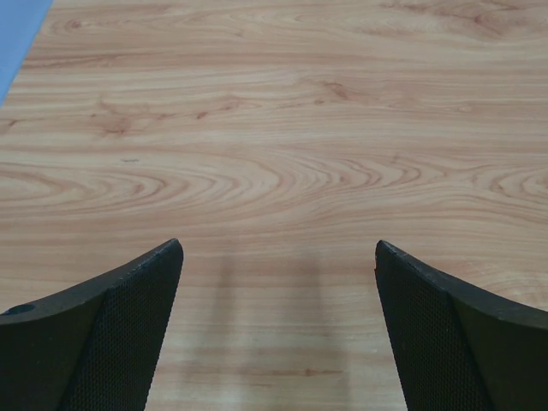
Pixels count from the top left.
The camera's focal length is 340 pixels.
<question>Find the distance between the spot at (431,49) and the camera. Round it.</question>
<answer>29 centimeters</answer>
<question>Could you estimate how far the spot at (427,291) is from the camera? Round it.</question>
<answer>10 centimeters</answer>
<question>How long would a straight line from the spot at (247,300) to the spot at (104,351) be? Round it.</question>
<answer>13 centimeters</answer>
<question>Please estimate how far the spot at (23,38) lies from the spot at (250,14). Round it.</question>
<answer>23 centimeters</answer>
